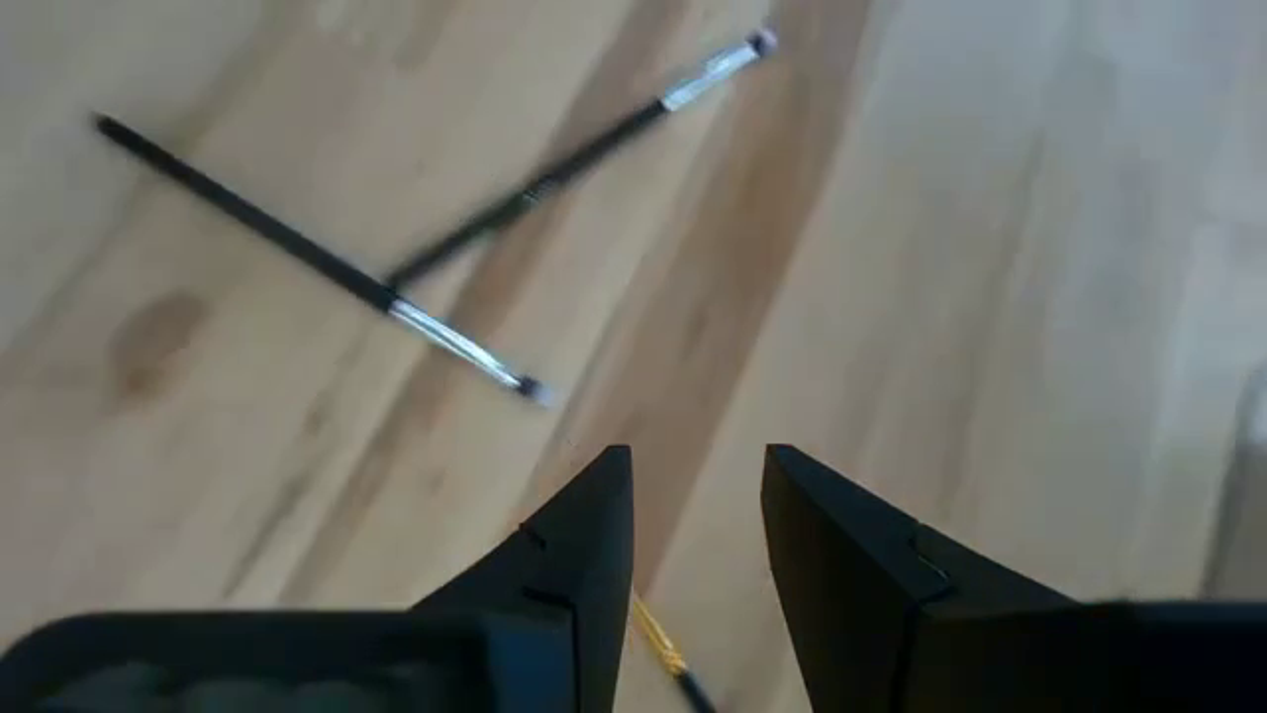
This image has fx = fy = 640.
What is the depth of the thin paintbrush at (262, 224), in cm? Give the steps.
Actual span ≈ 15.4 cm
Endpoints: (95, 122), (547, 400)
Span in pixels = √((547 - 95)² + (400 - 122)²) = 531 px
Depth = focal length × actual span / span in pixels = 640 × 15.4 / 531 = 18.6 cm
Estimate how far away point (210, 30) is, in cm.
19.8
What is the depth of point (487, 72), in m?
0.21
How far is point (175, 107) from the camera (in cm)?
19.1
